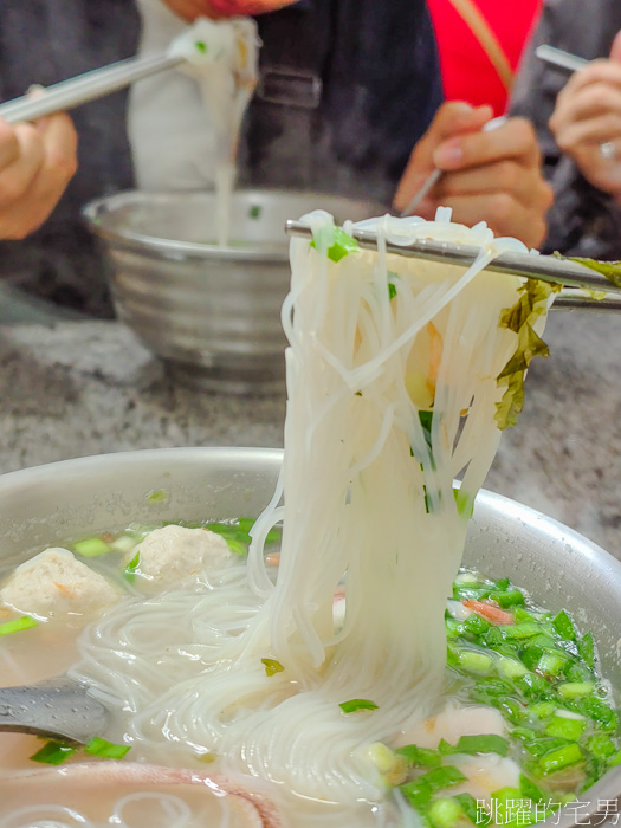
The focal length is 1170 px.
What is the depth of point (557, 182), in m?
0.868
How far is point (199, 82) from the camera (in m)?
0.803
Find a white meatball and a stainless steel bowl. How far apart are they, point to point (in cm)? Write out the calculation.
White meatball: pixel (179, 555), depth ≈ 45.1 cm
Stainless steel bowl: pixel (207, 278), depth ≈ 62.2 cm
Gap across the image ≈ 12.6 cm
Depth gap = 62.2 - 45.1 = 17.1 cm
Total distance = sqrt(gap across the image^2 + depth gap^2) = sqrt(12.6^2 + 17.1^2) = 21.2 cm
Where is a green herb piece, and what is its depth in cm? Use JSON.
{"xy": [523, 349], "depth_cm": 37.1}
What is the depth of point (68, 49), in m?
0.805
